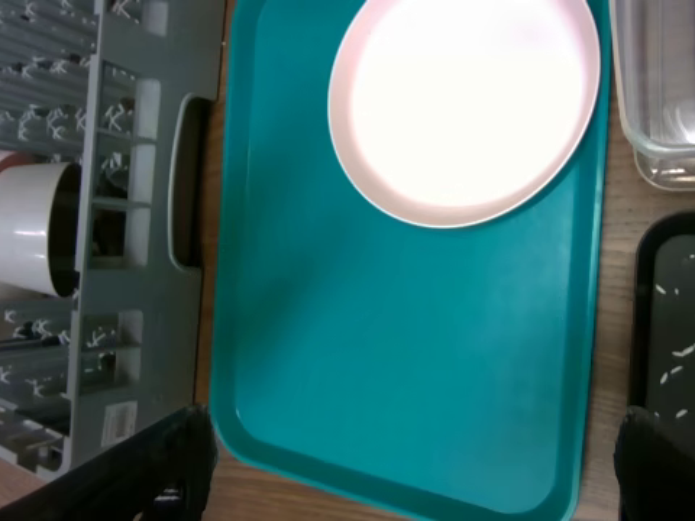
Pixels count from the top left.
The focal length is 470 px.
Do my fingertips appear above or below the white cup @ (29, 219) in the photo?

The fingertips appear below the white cup @ (29, 219) in the photo.

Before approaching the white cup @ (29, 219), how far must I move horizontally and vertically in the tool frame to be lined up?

Shift 29.5 centimetres left and 4.9 centimetres down.

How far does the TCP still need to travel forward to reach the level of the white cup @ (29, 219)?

26.2 centimetres forward.

